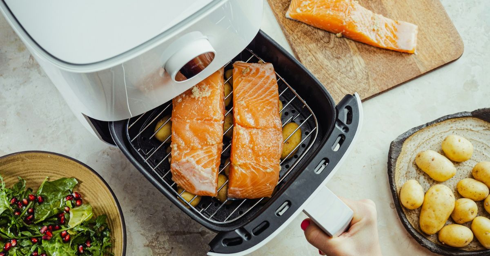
sensor-to-black air fryer basket seen at (x=293, y=172) distance: 26.3 in
sensor-to-basket handle grip distance: 24.1 in
sensor-to-baby potato seen at (x=436, y=208) distance: 29.2 in
sensor-to-pixel (x=191, y=167) distance: 25.2 in
sensor-to-metal cooking rack seen at (x=213, y=203) distance: 26.6 in
